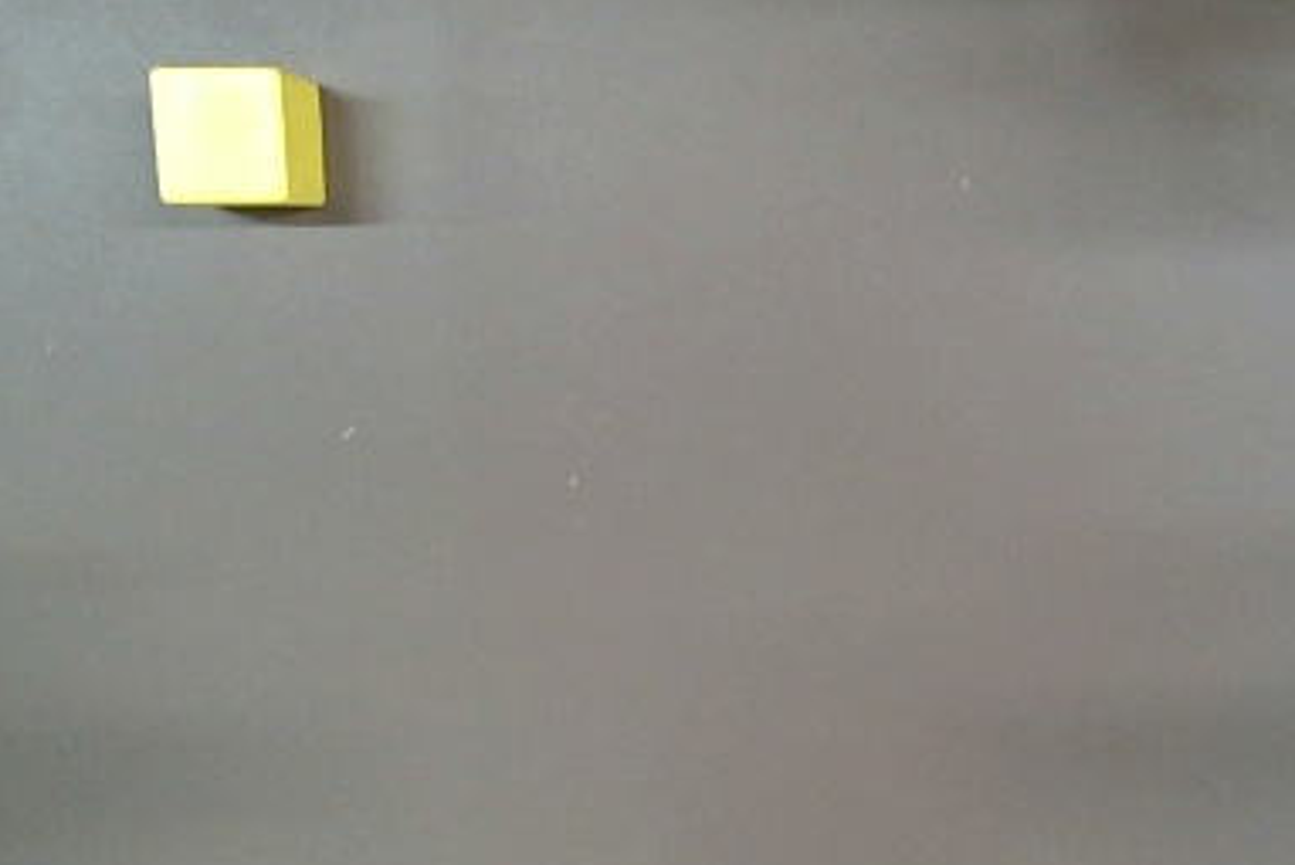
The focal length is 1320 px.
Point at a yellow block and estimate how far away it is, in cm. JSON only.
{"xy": [235, 133], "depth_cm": 48.8}
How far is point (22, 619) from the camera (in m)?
0.577
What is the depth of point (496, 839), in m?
0.602
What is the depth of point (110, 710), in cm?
58.6
